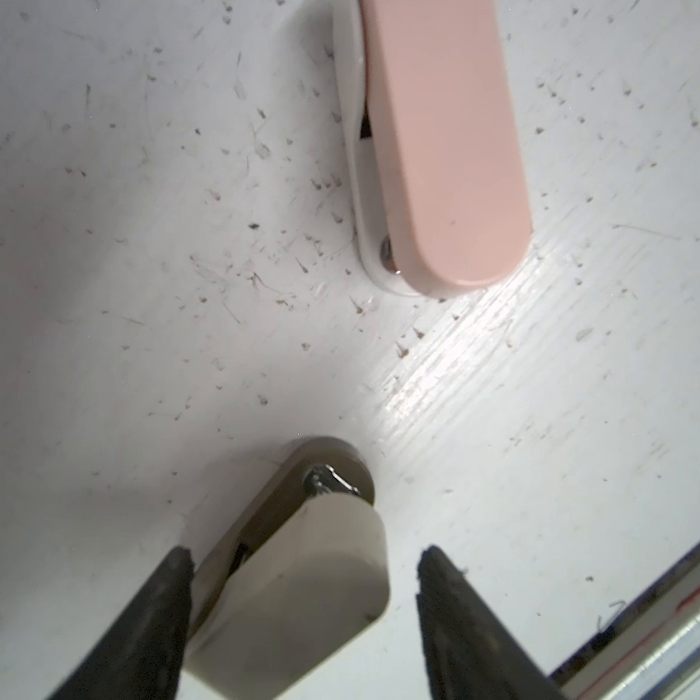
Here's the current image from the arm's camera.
Query: in the image, relative to the smooth pink-and-white mini stapler @ (443,139), is the small cream plastic stapler @ (291,594) left or right?
a) right
b) left
Result: b
Query: If someone slid the small cream plastic stapler @ (291,594) over to the smooth pink-and-white mini stapler @ (443,139), would it travel up or down in the frame?
a) up
b) down
Result: a
